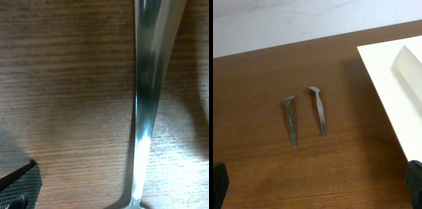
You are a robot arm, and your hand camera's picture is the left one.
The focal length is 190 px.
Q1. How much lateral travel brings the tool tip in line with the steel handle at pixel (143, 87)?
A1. 7 millimeters to the right

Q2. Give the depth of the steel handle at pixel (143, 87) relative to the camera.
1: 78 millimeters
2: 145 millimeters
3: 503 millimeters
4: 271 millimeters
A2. 1: 78 millimeters

